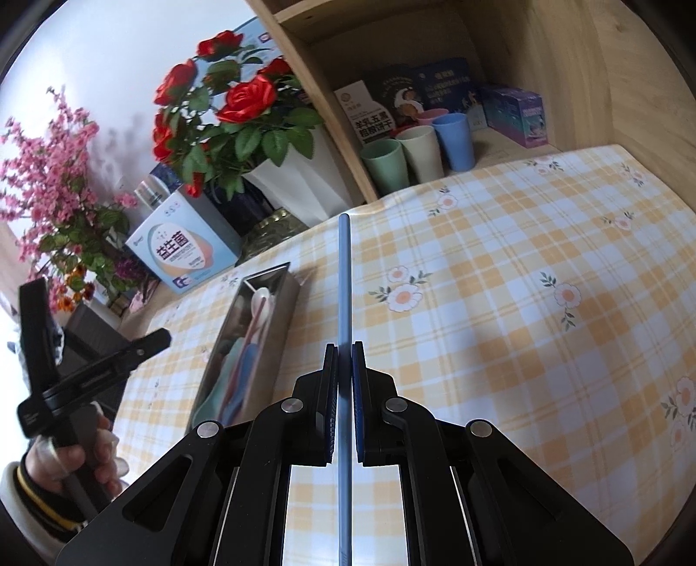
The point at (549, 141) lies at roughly 14.7 inches from the camera.
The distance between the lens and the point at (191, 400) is 13.1 inches.
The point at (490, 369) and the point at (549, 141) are 20.4 inches apart.
